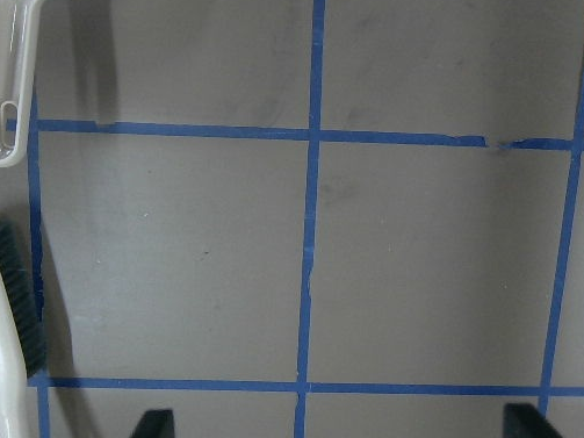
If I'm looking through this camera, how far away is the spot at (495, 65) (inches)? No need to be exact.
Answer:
18 in
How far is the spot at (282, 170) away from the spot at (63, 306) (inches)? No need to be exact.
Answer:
9 in
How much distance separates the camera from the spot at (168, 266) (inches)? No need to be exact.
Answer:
19 in
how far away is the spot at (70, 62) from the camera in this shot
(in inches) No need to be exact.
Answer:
18 in
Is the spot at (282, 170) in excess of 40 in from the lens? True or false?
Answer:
false
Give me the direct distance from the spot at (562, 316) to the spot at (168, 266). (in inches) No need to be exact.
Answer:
15 in
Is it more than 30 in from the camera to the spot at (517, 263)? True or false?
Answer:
false
